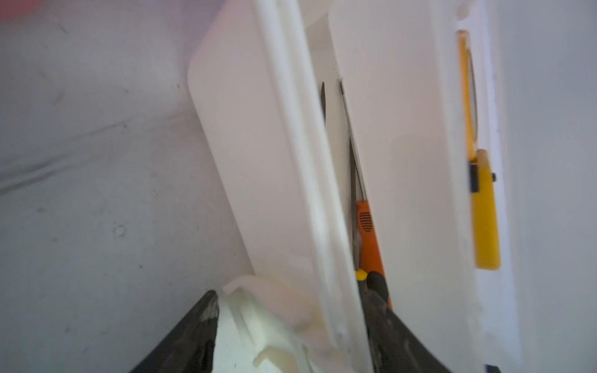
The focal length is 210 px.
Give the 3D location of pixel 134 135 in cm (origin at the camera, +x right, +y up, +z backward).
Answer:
(-6.5, 1.8, -8.4)

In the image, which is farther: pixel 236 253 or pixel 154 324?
pixel 236 253

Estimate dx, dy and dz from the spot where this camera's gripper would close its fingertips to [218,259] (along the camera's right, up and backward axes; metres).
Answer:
(-0.039, 0.014, -0.012)

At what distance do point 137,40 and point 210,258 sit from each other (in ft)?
0.307

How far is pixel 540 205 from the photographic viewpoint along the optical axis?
0.473 metres

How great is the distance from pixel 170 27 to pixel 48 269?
0.098m

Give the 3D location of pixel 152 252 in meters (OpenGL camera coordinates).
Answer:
(-0.060, -0.027, -0.088)

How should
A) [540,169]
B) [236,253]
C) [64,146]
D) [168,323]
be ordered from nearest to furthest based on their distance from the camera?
[64,146]
[168,323]
[236,253]
[540,169]

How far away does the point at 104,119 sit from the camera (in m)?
0.078

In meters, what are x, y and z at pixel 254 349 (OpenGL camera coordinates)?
(-0.024, -0.090, -0.120)

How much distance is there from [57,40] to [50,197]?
0.049 m

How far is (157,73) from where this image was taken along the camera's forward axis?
8.9 centimetres

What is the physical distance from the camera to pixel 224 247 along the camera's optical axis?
0.109 metres

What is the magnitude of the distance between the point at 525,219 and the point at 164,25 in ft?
2.387

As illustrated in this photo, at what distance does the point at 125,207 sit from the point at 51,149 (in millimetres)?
27

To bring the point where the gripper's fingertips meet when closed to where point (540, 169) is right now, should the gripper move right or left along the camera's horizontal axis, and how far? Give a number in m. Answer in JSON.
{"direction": "right", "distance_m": 0.551}

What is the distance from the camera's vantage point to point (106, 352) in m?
0.078

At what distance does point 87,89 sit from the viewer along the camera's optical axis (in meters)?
0.075

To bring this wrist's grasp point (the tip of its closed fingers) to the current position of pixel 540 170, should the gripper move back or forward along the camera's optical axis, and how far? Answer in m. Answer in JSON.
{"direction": "forward", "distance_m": 0.372}

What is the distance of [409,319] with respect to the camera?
18.0 cm

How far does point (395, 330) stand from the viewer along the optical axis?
7.0 cm

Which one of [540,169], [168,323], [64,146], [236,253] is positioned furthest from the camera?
[540,169]

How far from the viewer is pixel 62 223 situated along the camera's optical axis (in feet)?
0.232

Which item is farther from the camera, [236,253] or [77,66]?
[236,253]

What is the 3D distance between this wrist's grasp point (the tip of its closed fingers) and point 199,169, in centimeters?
7.4

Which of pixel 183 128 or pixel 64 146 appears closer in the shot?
pixel 64 146
